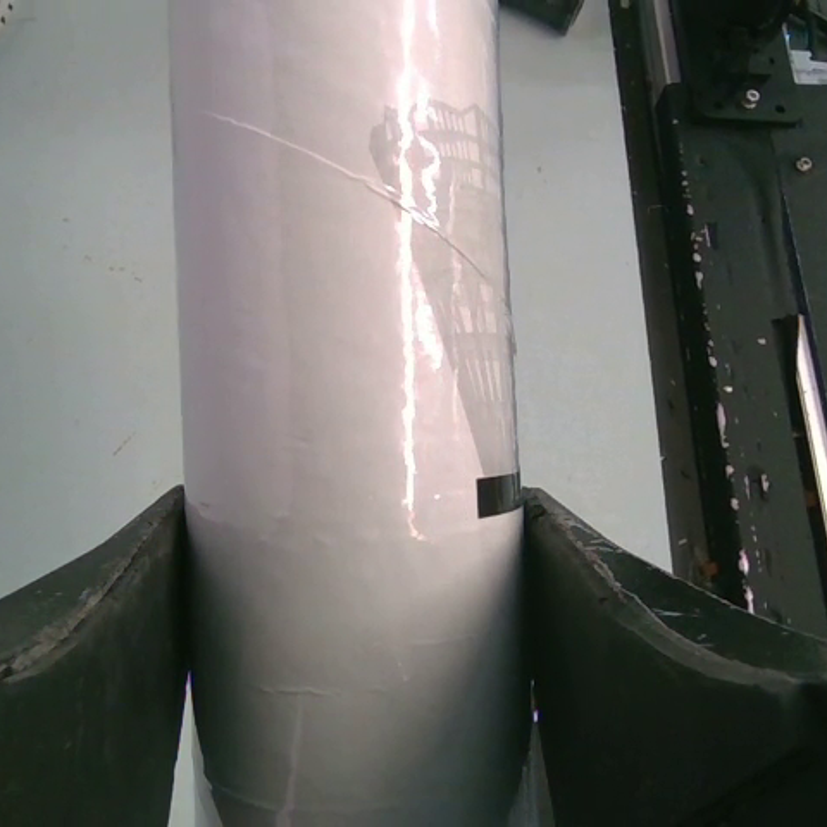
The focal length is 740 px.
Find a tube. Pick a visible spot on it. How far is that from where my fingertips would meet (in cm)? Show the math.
Where the fingertips would meet: pixel (363, 504), depth ≈ 14.9 cm
Tube: pixel (354, 517), depth ≈ 10.7 cm
Ahead = object depth − fingertip depth = 10.7 − 14.9 = -4.2 cm
Right of the fingertips ≈ -0.1 cm
Down from the fingertips ≈ -0.3 cm
Straight-line distance = √(ahead² + right² + down²) = √((-4.2)² + (-0.1)² + (-0.3)²) = 4.2 cm
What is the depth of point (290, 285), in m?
0.11
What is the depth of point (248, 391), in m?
0.11
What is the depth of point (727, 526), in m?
0.38
